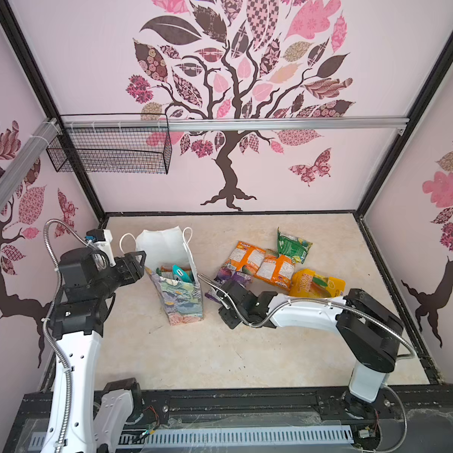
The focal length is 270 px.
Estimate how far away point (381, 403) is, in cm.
75.6
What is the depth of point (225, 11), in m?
0.717
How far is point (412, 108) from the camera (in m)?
0.911
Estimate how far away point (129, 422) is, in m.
0.718
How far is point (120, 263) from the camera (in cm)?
62.3
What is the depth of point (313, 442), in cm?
71.2
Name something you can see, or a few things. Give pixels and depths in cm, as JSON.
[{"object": "floral paper bag white handles", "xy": [173, 274], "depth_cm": 82.3}, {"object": "teal snack bag", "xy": [177, 271], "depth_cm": 81.7}, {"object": "orange chips snack bag", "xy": [164, 271], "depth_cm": 95.2}, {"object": "green snack bag", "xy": [297, 248], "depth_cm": 106.2}, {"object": "white slotted cable duct", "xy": [338, 434], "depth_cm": 72.1}, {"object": "black base frame", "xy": [388, 429], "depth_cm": 72.8}]
